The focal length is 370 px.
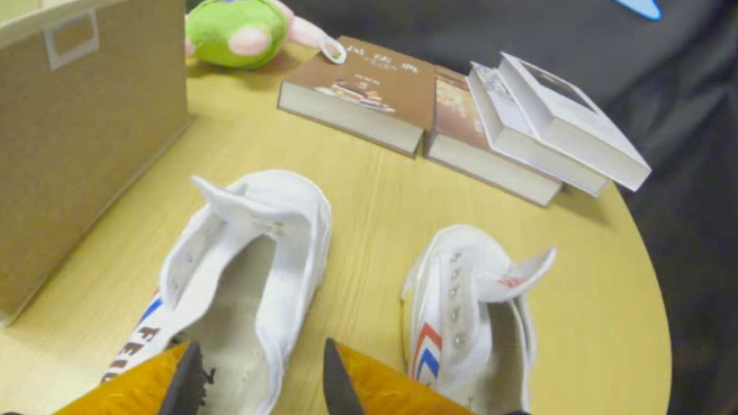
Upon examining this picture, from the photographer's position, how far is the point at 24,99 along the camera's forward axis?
0.108 meters

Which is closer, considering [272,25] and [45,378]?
[45,378]

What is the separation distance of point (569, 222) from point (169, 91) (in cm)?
47.1

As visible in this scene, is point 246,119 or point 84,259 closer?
point 84,259

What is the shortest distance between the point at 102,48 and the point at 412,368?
28.1cm

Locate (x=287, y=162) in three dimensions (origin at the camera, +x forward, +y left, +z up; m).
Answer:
(0.336, 0.075, 0.048)

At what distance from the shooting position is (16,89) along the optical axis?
0.100 m

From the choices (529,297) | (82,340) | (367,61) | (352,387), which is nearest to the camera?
(352,387)

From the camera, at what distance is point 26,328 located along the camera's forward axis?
0.137 m

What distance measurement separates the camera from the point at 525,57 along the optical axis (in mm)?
713

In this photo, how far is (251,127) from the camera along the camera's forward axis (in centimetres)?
35.9

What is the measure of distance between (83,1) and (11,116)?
0.264 ft

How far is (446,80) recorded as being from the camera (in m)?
0.550

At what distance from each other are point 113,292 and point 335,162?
0.244 meters

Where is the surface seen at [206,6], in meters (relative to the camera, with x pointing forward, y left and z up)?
(0.364, 0.185, 0.293)

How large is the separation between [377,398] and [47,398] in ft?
0.595

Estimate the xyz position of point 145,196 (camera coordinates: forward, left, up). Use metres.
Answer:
(0.247, 0.171, 0.010)

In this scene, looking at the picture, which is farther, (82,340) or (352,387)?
(82,340)

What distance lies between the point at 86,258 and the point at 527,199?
1.471 feet

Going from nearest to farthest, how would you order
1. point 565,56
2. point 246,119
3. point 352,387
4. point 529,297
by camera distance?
point 352,387 → point 529,297 → point 246,119 → point 565,56

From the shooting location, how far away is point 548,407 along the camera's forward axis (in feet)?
0.729

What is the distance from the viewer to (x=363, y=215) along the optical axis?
31.5 cm

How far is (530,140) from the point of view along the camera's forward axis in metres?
0.387
